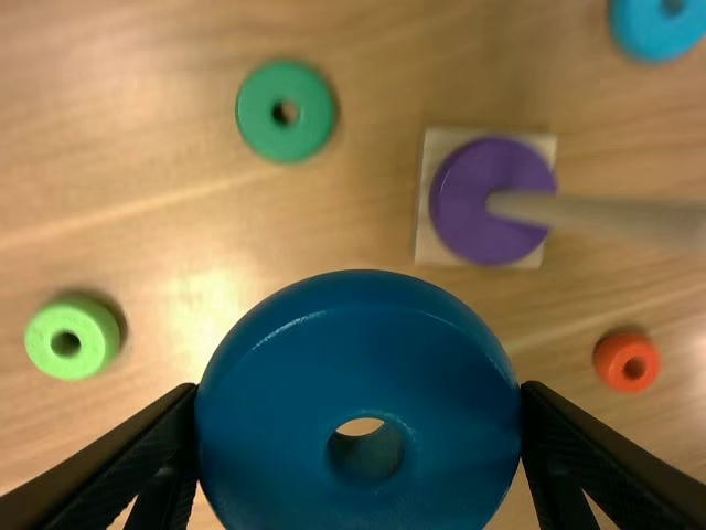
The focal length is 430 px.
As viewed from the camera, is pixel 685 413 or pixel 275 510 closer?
pixel 275 510

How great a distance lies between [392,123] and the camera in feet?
0.901

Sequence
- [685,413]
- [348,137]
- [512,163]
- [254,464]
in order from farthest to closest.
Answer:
[685,413] > [348,137] > [512,163] > [254,464]

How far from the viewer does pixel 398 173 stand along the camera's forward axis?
281mm

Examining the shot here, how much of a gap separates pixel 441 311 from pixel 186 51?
0.250m

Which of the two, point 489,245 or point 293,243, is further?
point 293,243

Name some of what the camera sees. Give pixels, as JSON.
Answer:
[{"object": "light-green ring", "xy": [95, 332]}, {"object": "chunky dark-blue ring", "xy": [266, 432]}]

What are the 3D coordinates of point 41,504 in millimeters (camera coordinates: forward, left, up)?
(53, 39, -30)

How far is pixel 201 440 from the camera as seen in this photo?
8.0 centimetres

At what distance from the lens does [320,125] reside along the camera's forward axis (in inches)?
9.95

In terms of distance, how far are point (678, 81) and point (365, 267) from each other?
9.64 inches

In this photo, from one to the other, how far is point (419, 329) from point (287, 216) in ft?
0.698

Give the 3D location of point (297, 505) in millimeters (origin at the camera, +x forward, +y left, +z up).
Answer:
(84, 12, -48)

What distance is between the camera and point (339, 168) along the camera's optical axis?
277mm

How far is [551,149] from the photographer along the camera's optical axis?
0.267 meters

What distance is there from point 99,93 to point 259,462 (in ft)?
0.854

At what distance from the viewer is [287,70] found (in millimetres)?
245

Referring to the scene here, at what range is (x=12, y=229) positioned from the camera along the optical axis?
0.265 metres
